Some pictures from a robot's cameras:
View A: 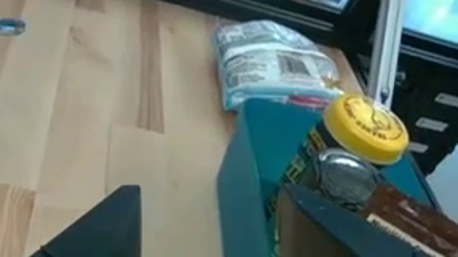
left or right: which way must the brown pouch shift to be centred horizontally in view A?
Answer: left
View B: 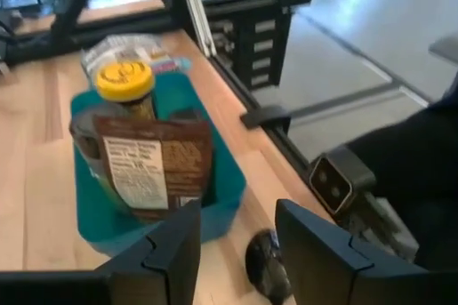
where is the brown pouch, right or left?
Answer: left
